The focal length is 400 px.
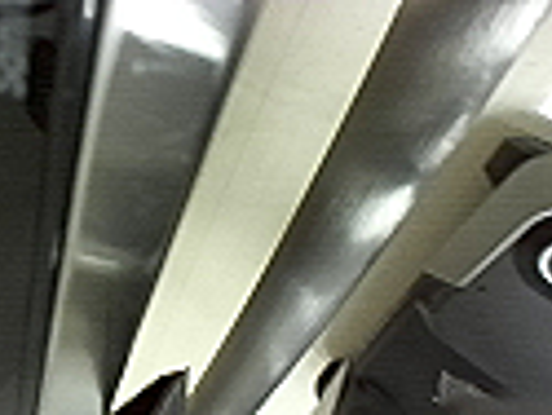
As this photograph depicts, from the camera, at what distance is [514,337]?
1.553ft

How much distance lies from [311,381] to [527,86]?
798mm

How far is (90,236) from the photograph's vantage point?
156 millimetres

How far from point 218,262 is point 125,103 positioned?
0.90 meters

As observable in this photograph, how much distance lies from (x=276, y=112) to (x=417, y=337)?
1.579 feet

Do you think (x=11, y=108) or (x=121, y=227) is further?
(x=121, y=227)

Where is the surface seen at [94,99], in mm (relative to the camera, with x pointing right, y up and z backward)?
(-59, 35, -126)

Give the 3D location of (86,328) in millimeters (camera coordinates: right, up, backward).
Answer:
(-93, -59, -189)

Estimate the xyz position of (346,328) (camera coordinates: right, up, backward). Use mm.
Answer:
(156, -271, -901)

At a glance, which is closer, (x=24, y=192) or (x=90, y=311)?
(x=24, y=192)

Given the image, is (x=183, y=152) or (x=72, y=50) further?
(x=183, y=152)

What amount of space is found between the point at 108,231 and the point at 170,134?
0.161ft

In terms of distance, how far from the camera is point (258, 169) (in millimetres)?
864

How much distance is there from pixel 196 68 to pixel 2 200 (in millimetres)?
84

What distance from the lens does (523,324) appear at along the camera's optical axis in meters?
0.46

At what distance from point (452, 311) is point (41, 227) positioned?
0.48 meters

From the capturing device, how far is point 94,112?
0.13m

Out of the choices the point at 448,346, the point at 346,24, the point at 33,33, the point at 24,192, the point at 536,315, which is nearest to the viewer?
the point at 33,33

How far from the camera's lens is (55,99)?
121mm

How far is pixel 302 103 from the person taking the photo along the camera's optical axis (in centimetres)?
77.5

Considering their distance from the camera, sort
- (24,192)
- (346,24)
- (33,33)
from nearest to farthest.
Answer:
1. (33,33)
2. (24,192)
3. (346,24)

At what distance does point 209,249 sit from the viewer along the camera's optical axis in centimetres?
100.7

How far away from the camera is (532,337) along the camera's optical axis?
464 mm
